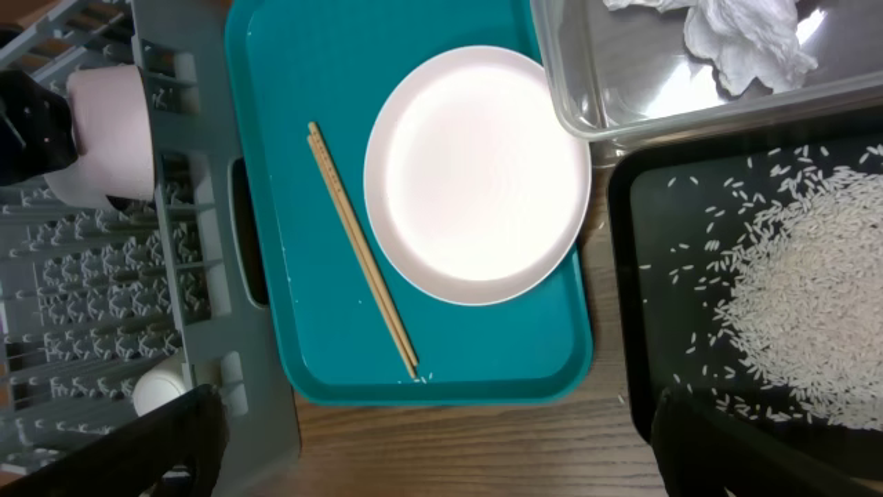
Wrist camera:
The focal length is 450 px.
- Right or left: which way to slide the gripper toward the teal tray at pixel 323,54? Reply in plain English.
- Compared with the jaws, the teal tray at pixel 323,54 is off to the left.
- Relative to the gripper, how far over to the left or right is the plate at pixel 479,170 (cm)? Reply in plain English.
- The sideways correction needed to align the end effector with the plate at pixel 479,170 is 3.0 cm to the right.
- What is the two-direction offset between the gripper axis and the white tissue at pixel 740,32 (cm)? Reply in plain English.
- The in-plane displacement from the gripper axis to the white tissue at pixel 740,32 amounts to 15.4 cm to the right and 7.7 cm up.
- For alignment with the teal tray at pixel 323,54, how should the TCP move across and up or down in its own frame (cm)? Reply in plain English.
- To line the gripper up with the teal tray at pixel 323,54 in its own frame, it should move 10.8 cm to the left and 6.2 cm up.
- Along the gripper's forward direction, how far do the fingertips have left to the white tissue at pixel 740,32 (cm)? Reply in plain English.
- Moving straight along its axis, the tool tip reaches the level of the white tissue at pixel 740,32 after 18.1 cm.
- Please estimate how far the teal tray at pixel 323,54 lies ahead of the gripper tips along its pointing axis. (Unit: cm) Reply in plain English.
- The forward offset of the teal tray at pixel 323,54 from the gripper's fingertips along the tool axis is 37.3 cm.
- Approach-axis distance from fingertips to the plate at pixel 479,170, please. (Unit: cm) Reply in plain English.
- Counting only the direction the gripper points, the plate at pixel 479,170 is ahead of the jaw tips by 26.8 cm.
